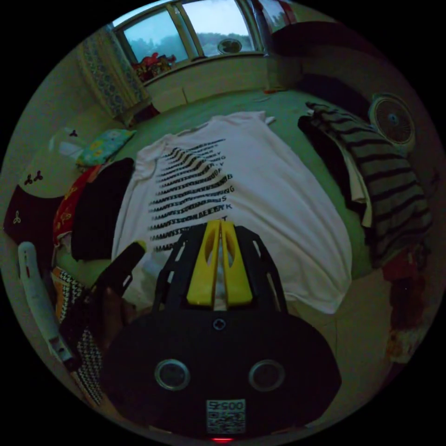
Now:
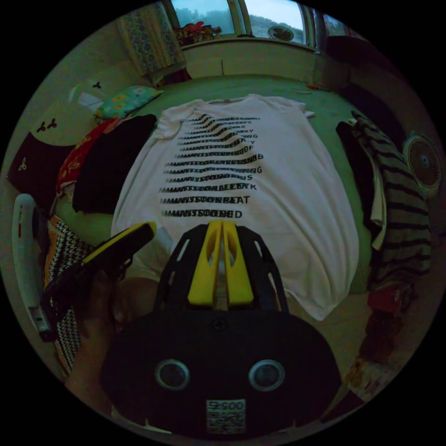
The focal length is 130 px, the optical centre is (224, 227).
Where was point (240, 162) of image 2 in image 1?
[214, 186]
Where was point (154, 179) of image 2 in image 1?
[142, 219]
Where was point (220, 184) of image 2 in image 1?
[199, 212]
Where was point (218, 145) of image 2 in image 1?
[191, 175]
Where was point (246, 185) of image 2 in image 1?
[222, 206]
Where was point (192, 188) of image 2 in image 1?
[175, 221]
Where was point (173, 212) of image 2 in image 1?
[162, 246]
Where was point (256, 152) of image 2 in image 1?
[225, 173]
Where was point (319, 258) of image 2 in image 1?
[308, 255]
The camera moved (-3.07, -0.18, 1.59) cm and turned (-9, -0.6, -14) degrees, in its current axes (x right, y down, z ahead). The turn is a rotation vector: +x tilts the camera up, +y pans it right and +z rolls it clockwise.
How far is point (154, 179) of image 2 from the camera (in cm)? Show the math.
Match in image 1: (142, 219)
Lens distortion: too large to triangulate
Estimated depth ~ 32.9 cm
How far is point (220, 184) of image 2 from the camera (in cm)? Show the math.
Match in image 1: (199, 212)
Lens distortion: small
Without the rotation = (199, 212) rotated by (9, 0.6, 14) degrees = (207, 185)
Shift in x = 207 - 220 = -13 px
Pixels from centre = 207 - 224 = -17 px
Depth = (focal length * move right - pixels from centre * move ahead) / shift = (130 * (-3.07) - (-17) * 1.59) / (-13) = (-399.1 - (-27.03)) / (-13) = -372.07 / (-13) = 28.6 cm
